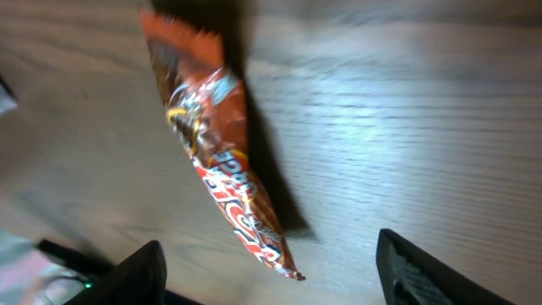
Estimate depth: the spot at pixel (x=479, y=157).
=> 0.121 m
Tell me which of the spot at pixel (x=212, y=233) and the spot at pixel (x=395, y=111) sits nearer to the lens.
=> the spot at pixel (x=395, y=111)
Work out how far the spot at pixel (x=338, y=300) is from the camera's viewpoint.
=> 0.254 m
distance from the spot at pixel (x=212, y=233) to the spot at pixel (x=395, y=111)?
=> 0.195 m
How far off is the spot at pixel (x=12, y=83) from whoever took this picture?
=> 0.221 m
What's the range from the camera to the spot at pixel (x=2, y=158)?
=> 0.348 m
